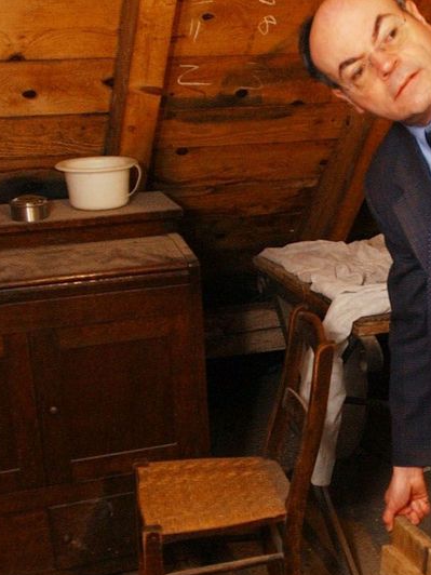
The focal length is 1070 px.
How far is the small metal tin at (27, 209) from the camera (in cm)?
278.9
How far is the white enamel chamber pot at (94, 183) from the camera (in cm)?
287.3
